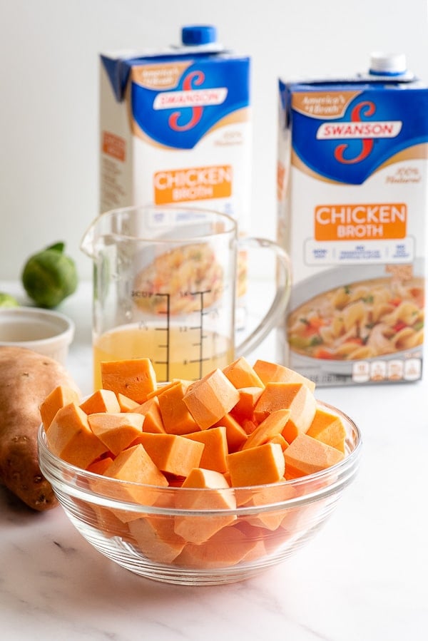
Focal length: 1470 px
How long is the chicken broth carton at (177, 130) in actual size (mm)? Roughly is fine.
About 204 millimeters

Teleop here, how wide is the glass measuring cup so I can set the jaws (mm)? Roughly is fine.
About 138 millimeters

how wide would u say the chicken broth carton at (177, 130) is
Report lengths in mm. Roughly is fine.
About 111 millimeters

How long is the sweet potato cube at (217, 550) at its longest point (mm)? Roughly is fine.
About 43 millimeters

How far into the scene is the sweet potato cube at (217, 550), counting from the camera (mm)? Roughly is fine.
About 757 millimeters

